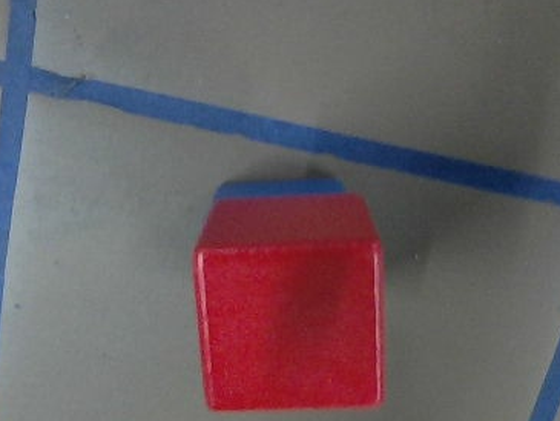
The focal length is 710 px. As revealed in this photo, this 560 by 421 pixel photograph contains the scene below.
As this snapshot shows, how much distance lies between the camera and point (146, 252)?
287 millimetres

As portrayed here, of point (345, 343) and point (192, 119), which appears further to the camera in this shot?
point (192, 119)

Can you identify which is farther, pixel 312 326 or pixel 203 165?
pixel 203 165

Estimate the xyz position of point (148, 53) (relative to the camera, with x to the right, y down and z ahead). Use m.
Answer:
(-0.049, -0.059, 0.265)

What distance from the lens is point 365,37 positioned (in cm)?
26.2

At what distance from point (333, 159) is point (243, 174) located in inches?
1.40

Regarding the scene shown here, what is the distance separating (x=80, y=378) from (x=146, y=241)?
0.070 metres

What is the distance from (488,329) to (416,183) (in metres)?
0.070

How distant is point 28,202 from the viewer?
282 mm

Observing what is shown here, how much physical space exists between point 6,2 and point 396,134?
0.501 feet

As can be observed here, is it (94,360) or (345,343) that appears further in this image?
(94,360)

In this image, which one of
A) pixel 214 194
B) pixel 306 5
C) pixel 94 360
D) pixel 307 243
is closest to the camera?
pixel 307 243

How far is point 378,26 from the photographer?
26.1 cm

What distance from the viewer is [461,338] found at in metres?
0.295

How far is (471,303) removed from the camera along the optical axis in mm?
291

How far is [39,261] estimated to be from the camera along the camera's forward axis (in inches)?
11.39

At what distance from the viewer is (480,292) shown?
28.9cm

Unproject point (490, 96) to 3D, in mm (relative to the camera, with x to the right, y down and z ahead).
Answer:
(78, -42, 267)

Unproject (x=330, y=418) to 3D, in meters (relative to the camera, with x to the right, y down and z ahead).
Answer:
(0.022, 0.090, 0.307)

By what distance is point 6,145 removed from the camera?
0.276 m

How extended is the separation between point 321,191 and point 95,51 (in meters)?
0.099

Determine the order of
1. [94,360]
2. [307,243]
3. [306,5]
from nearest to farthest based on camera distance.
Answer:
[307,243]
[306,5]
[94,360]

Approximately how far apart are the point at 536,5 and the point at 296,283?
147mm
